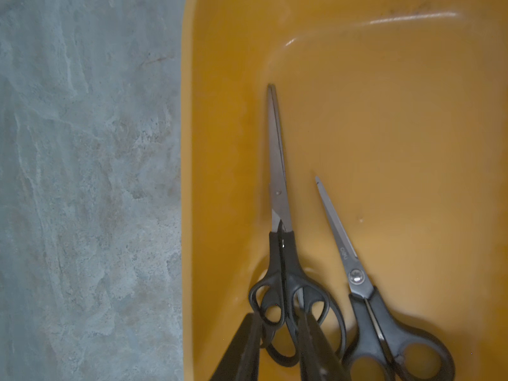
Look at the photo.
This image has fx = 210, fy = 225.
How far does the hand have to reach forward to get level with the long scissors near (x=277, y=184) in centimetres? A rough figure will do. approximately 7 cm
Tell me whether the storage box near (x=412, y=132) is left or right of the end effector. right
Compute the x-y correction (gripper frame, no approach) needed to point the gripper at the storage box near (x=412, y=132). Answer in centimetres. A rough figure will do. 7 cm to the right and 6 cm up
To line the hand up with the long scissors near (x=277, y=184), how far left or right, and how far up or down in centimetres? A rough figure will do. 0 cm to the left and 3 cm up
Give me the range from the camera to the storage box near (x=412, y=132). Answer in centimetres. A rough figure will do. approximately 12 cm
